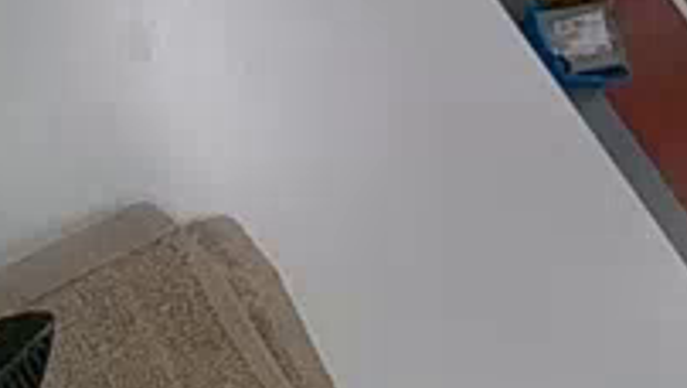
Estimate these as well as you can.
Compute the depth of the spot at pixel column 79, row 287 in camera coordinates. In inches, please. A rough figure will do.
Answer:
I'd estimate 9 inches.
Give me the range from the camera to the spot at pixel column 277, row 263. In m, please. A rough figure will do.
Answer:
Somewhere near 0.28 meters.
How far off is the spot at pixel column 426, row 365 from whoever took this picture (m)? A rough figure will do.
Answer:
Around 0.29 meters.
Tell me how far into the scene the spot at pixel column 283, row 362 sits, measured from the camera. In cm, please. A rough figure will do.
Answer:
The depth is 26 centimeters.
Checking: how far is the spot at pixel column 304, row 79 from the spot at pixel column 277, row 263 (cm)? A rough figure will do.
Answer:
My estimate is 9 centimeters.
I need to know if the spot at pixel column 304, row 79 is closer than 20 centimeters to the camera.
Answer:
nope
